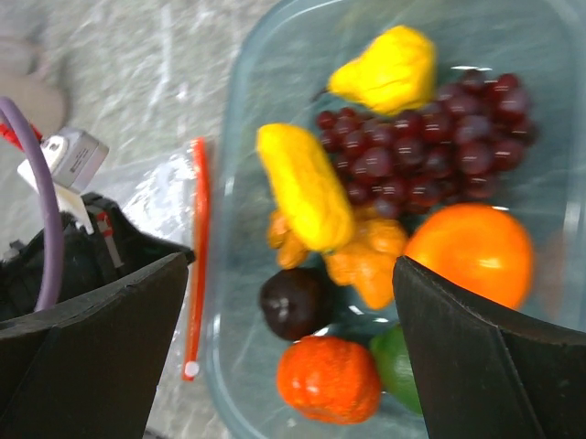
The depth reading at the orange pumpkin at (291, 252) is 30.6 centimeters.
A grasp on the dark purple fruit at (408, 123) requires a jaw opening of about 1.8 centimeters.
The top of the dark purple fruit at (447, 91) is 5.1 centimeters above the work surface.
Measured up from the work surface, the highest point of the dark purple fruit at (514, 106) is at 5.0 centimeters.
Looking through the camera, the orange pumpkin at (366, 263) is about 27.8 centimeters away.
